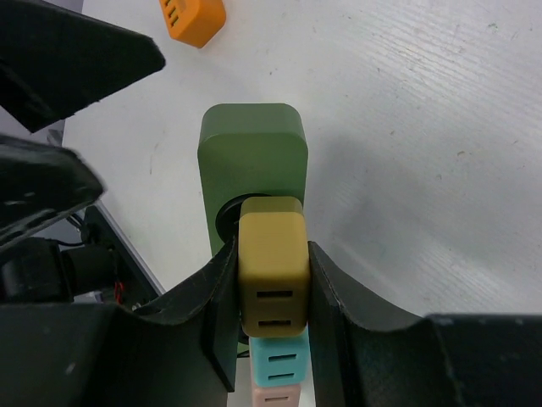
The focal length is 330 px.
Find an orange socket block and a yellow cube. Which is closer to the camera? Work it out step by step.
Orange socket block: pixel (192, 20), depth ≈ 29.1 cm
Yellow cube: pixel (273, 246), depth ≈ 12.2 cm
Depths: 12.2 < 29.1
Answer: yellow cube
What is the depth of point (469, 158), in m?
0.196
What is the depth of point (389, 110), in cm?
22.1
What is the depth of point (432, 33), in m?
0.201
